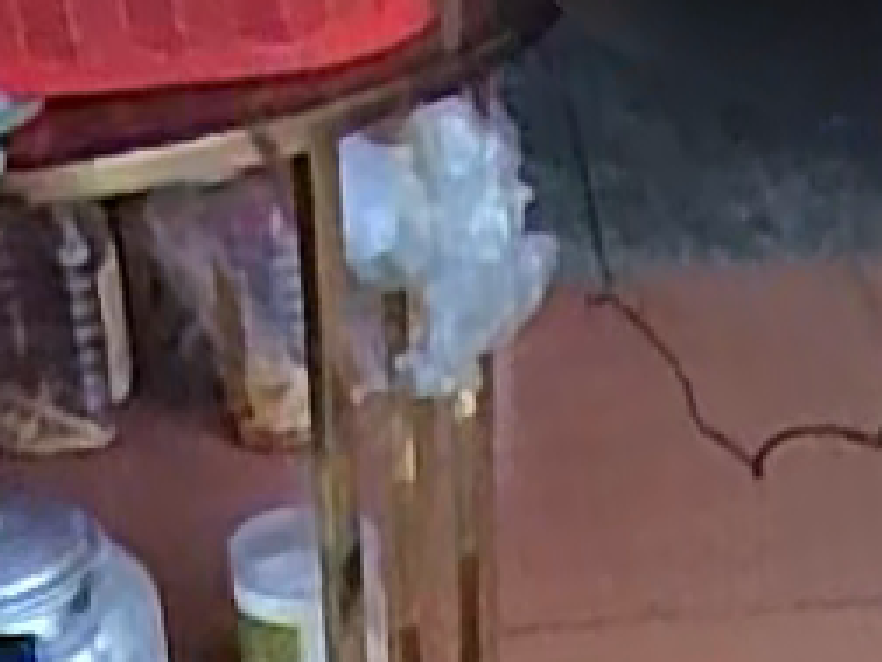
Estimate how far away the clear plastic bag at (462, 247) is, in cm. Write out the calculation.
Endpoints: (362, 132), (458, 395)
Actual size ≈ 16.4 cm
Size in the image = sqrt((458 - 362)^2 + (395 - 132)^2) = 280 px
Focal length ≈ 2210 px
Distance = focal length * actual size / size in the image = 2210 * 16.4 / 280 = 129.4 cm
